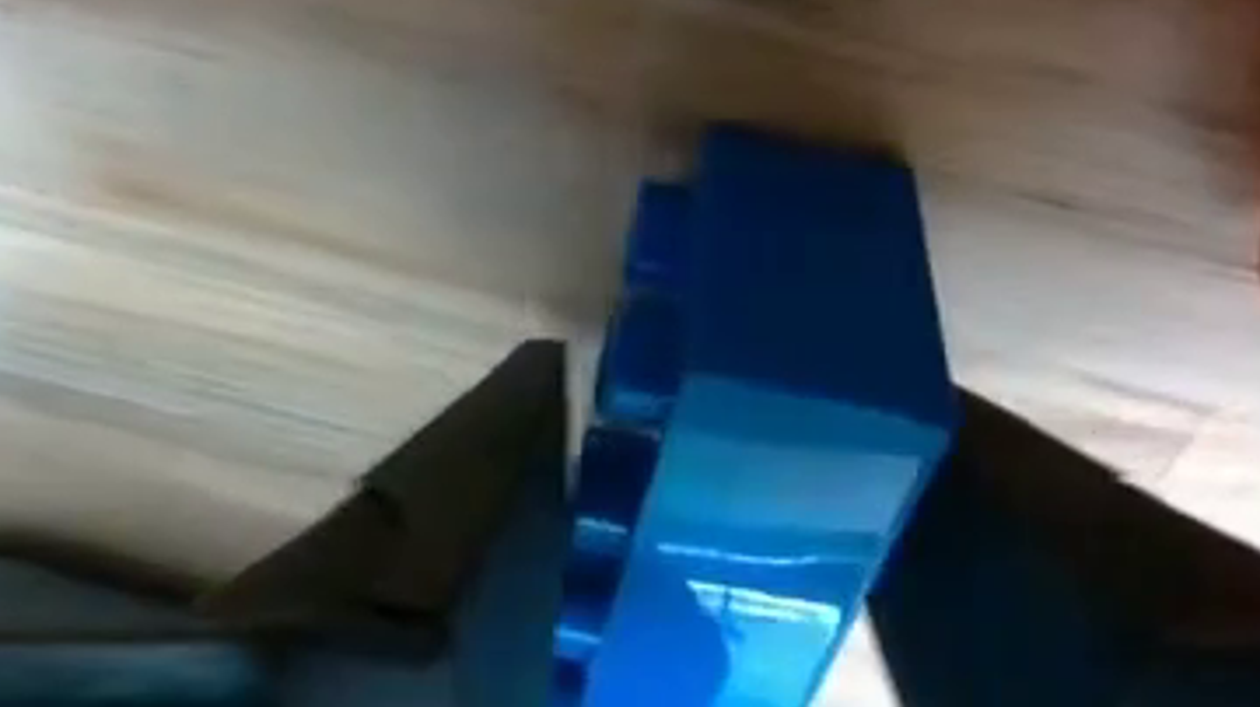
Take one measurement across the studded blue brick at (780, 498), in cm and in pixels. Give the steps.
Actual span: about 2.4 cm
Edges: (581, 456), (902, 524)
Span in the image = sqrt((902 - 581)^2 + (524 - 456)^2) = 328 px
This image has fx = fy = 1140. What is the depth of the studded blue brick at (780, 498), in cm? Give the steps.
Depth = focal length * actual span / span in the image = 1140 * 2.4 / 328 = 8.3 cm
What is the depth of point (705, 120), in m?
0.105
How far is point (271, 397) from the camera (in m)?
0.140
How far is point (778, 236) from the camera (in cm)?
9.0
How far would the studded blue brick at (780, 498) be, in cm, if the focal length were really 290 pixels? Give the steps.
Depth = focal length * actual span / span in the image = 290 * 2.4 / 328 = 2.1 cm
